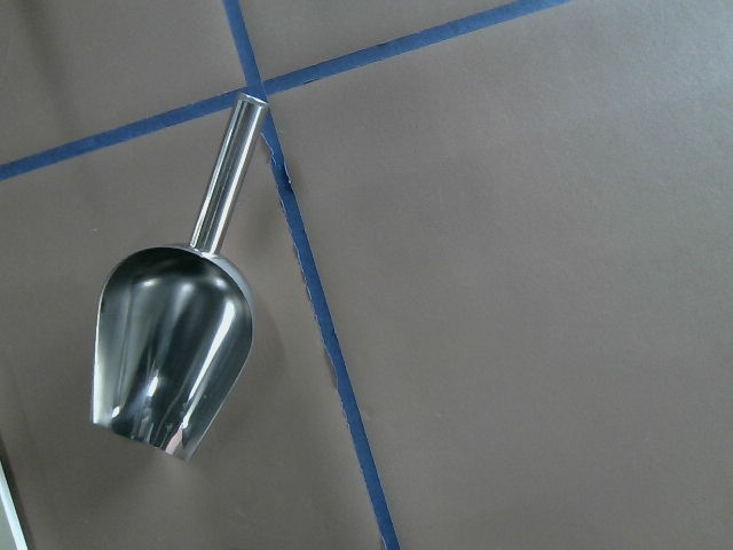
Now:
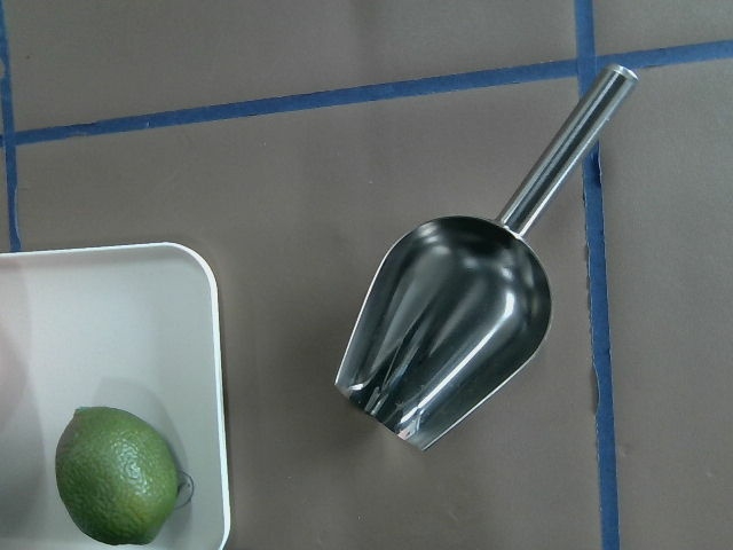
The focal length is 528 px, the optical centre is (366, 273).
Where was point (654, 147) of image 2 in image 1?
[327, 150]
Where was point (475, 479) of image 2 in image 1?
[252, 474]
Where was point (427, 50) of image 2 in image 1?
[117, 101]
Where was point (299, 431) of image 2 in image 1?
[84, 474]
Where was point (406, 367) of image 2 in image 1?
[153, 388]
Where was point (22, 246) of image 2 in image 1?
out of view
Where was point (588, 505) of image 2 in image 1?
[350, 469]
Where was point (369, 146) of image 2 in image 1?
[85, 196]
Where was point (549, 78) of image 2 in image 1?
[227, 107]
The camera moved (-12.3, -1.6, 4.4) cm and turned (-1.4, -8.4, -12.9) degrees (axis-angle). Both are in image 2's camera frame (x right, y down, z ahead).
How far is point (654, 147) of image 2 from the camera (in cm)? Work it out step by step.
Match in image 1: (327, 150)
Lens distortion: small
With the camera's turn undone = (327, 150) rotated by (1.4, 8.4, 12.9) degrees = (434, 139)
Disparity in x = 434 − 654 = -220 px
Pixels from centre = 434 − 366 = 68 px
Depth = (focal length × move right − pixels from centre × move ahead) / disparity = (528 × (-12.3) − 68 × 4.4) / (-220) = (-6494.4 − 299.2) / (-220) = -6793.6 / (-220) = 30.9 cm
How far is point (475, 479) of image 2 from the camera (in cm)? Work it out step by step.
Match in image 1: (252, 474)
Lens distortion: small
With the camera's turn undone = (252, 474) rotated by (1.4, 8.4, 12.9) degrees = (292, 434)
Disparity in x = 292 − 475 = -183 px
Pixels from centre = 292 − 366 = -74 px
Depth = (focal length × move right − pixels from centre × move ahead) / disparity = (528 × (-12.3) − (-74) × 4.4) / (-183) = (-6494.4 − (-325.6)) / (-183) = -6168.8 / (-183) = 33.7 cm
